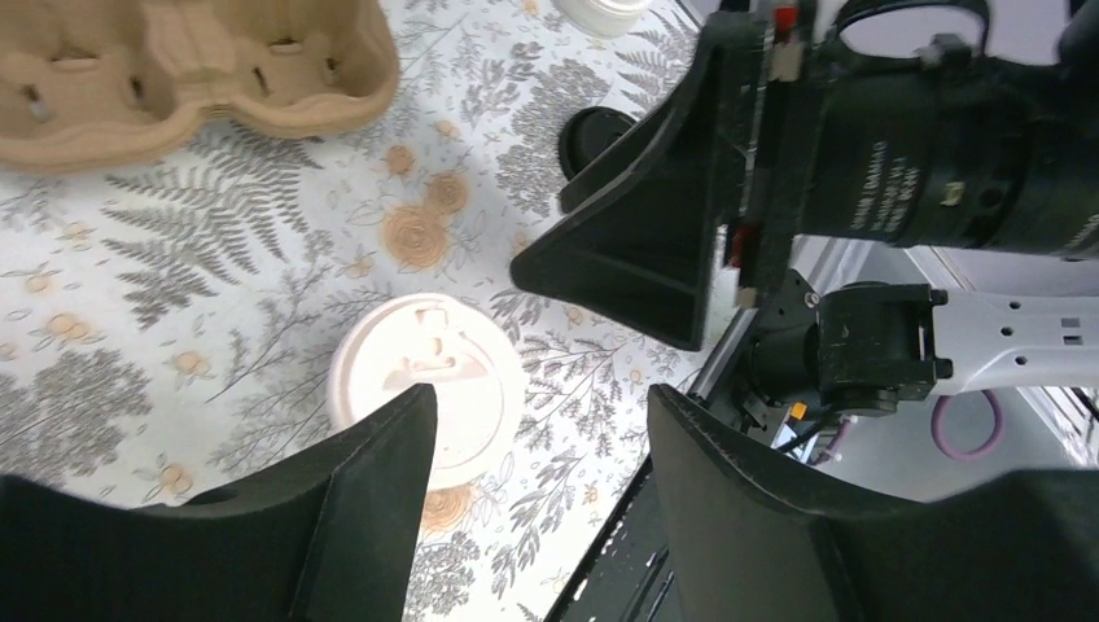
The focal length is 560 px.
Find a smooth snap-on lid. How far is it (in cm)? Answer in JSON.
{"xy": [425, 340], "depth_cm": 24.9}
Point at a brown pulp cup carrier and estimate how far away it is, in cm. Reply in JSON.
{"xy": [123, 70], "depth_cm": 30.7}
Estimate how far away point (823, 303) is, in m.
0.397
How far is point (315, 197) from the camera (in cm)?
35.7
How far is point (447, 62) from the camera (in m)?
0.420
